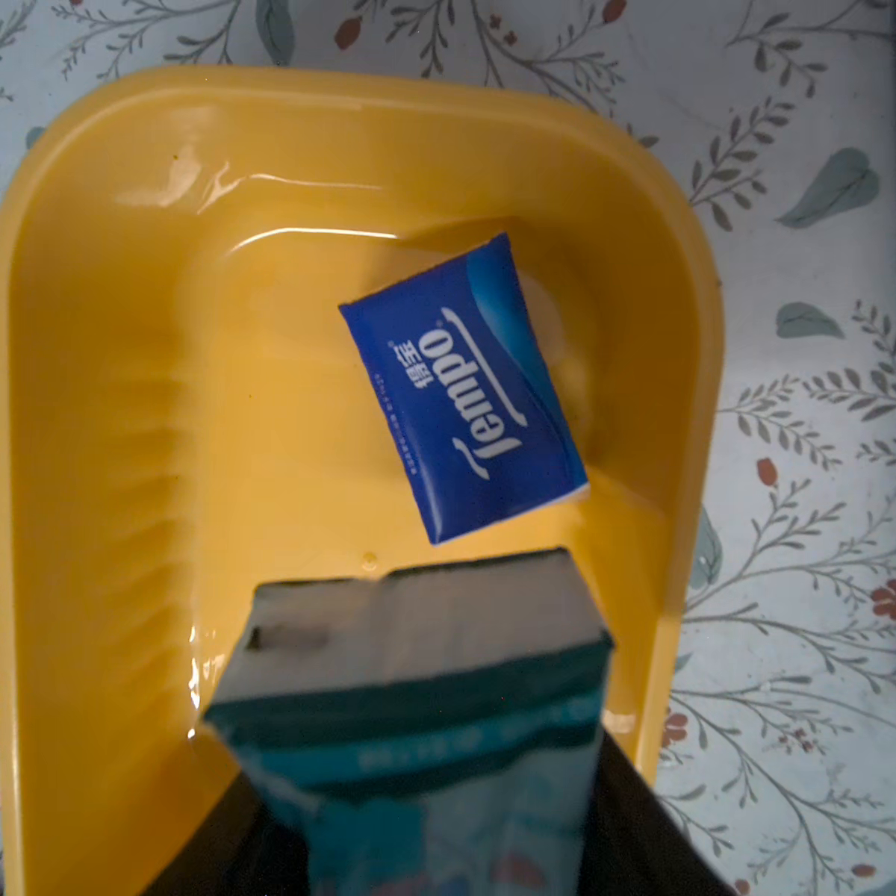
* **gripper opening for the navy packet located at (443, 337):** 5 cm
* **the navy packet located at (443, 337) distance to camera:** 14 cm
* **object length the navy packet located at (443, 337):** 7 cm
